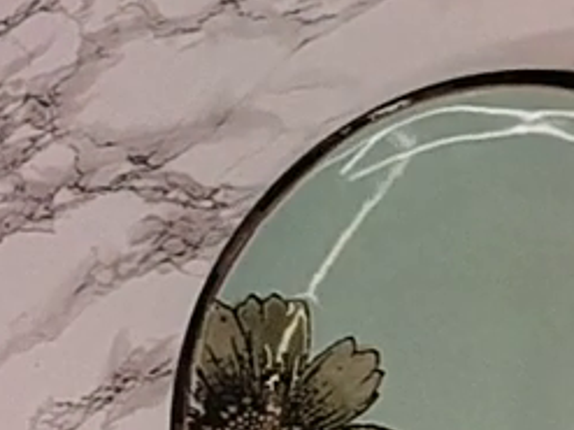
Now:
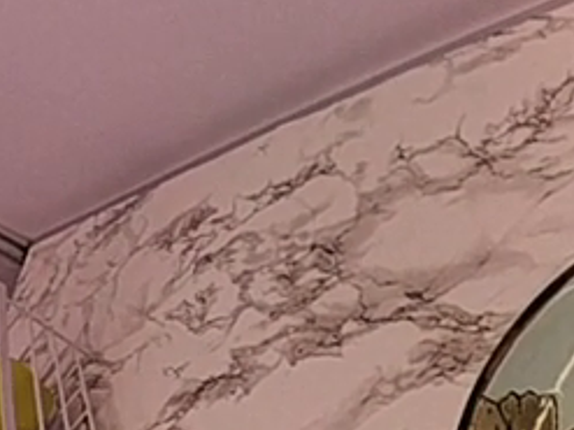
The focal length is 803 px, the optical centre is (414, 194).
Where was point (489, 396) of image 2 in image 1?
[222, 299]
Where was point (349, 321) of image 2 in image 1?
[63, 190]
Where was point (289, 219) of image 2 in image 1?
[2, 64]
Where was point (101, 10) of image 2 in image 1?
out of view
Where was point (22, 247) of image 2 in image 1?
out of view
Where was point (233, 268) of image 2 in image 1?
out of view
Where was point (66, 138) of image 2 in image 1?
out of view
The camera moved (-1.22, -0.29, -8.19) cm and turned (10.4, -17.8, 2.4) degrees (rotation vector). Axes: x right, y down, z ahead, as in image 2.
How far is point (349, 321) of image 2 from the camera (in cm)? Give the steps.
Same point in image 1: (63, 190)
Lens distortion: too large to triangulate
Depth ~ 50.0 cm
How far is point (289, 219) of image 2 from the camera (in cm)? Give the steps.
Same point in image 1: (2, 64)
Lens distortion: too large to triangulate
Depth ~ 60.0 cm
